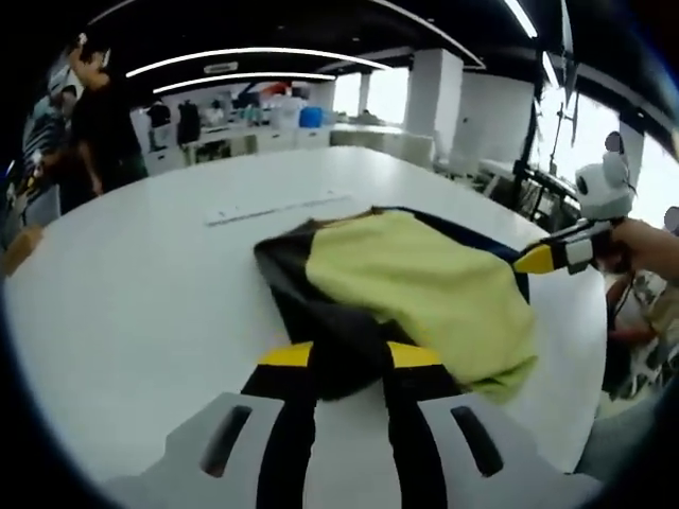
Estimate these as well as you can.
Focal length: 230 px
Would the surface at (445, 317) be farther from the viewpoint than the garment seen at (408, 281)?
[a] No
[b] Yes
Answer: [a]
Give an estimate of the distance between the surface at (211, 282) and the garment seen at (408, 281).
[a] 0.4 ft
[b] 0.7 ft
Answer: [b]
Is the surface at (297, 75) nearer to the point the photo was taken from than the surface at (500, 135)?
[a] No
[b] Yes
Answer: [a]
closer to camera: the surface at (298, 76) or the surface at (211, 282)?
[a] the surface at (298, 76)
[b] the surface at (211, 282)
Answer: [b]
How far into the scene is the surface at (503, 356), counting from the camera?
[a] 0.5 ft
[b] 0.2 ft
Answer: [a]
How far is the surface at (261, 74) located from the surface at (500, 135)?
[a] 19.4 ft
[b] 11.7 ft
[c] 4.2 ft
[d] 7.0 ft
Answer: [a]
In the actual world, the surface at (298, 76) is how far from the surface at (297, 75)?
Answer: 0.2 ft
